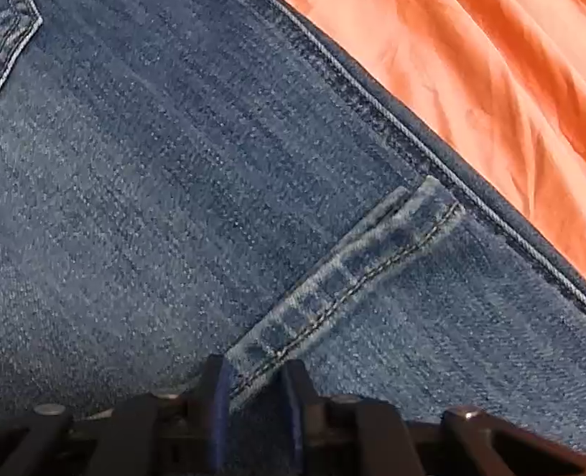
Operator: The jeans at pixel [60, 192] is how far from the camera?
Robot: approx. 166 mm
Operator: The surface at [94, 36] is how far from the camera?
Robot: approx. 198 mm
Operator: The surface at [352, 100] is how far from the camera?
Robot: approx. 199 mm
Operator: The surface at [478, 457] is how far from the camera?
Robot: approx. 72 mm
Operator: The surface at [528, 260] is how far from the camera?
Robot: approx. 174 mm
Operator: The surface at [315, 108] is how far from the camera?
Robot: approx. 197 mm
